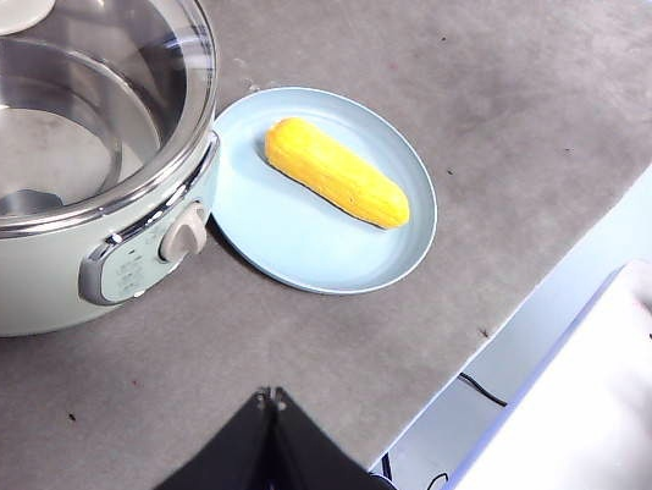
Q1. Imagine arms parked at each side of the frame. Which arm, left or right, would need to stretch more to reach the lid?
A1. right

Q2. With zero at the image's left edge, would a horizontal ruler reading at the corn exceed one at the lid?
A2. yes

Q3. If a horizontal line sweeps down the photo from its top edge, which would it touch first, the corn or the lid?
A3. the lid

